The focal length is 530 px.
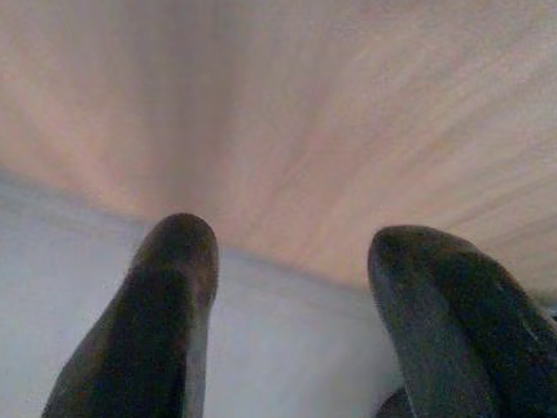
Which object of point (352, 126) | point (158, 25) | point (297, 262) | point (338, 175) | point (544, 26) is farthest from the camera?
point (297, 262)

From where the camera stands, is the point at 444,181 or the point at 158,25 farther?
the point at 444,181

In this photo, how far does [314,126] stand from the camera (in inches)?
10.31

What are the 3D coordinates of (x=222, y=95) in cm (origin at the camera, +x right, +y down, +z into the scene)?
(-2.8, -5.6, 25.7)

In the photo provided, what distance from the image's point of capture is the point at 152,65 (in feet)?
0.802

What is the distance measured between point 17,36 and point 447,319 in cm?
26.0

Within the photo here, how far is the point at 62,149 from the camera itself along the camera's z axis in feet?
1.452

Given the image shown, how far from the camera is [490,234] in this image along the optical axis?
1.143ft

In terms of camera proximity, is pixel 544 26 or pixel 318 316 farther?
pixel 318 316

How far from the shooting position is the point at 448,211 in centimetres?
32.8

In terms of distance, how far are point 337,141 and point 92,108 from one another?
160 mm

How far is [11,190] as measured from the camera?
0.650m

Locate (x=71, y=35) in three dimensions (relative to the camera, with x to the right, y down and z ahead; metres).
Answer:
(-0.097, -0.082, 0.238)

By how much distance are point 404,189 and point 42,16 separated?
21.4 cm

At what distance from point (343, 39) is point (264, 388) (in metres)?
0.549

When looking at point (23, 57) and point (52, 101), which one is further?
point (52, 101)

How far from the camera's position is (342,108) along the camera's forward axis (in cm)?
23.5

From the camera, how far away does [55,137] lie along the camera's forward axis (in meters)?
0.418

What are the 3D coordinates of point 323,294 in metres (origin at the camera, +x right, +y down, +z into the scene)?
(0.057, 0.111, 0.681)

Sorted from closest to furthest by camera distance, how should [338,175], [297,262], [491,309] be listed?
[491,309] → [338,175] → [297,262]

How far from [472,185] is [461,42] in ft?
0.407

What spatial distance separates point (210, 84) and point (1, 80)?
0.165 meters

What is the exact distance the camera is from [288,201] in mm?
403
